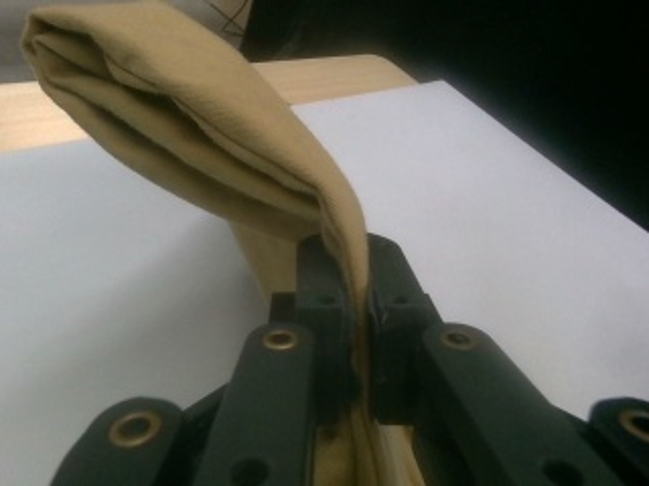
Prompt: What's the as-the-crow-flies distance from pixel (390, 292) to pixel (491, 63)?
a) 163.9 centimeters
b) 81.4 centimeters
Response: b

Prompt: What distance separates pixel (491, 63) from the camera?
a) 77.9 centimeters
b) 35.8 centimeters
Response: a

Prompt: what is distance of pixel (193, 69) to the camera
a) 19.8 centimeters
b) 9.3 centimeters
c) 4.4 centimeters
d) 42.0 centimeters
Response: b

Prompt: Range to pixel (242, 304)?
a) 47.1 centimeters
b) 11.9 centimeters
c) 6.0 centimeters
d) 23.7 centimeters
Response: d

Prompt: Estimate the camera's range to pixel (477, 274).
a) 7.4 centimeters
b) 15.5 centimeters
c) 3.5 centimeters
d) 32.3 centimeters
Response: d

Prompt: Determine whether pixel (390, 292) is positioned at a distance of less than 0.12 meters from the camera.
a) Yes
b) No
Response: a

